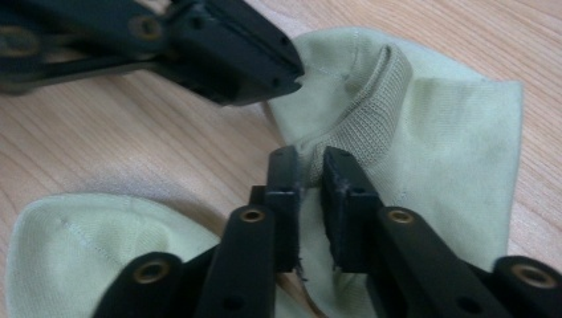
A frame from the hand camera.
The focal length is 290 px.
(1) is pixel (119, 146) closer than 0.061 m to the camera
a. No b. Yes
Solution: a
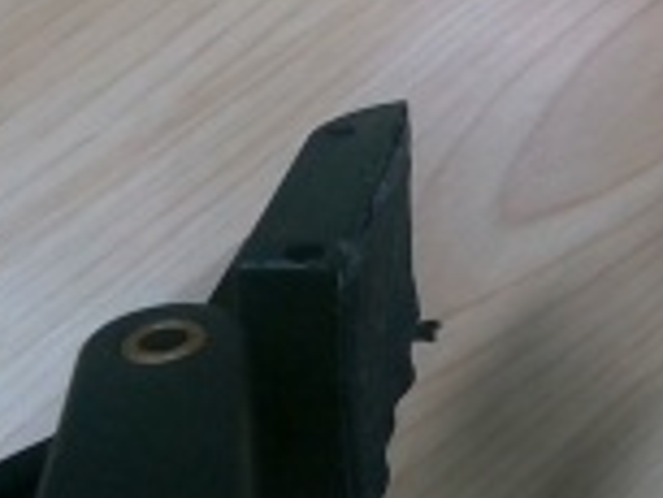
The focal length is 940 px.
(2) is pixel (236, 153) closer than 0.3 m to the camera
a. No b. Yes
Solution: b
